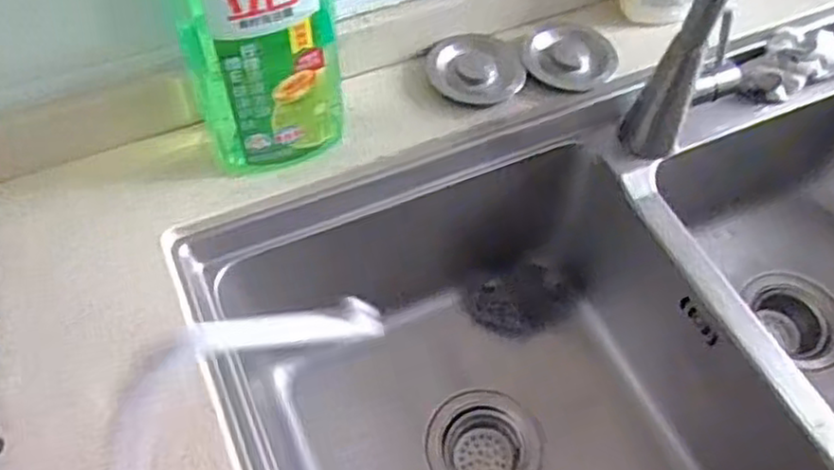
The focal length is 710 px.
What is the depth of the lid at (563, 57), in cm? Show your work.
Endpoints: (520, 57), (618, 57)
Physical size: about 8.6 cm
Size in pixels = 618 - 520 = 98 px
Depth = focal length * physical size / size in pixels = 710 * 8.6 / 98 = 62.3 cm
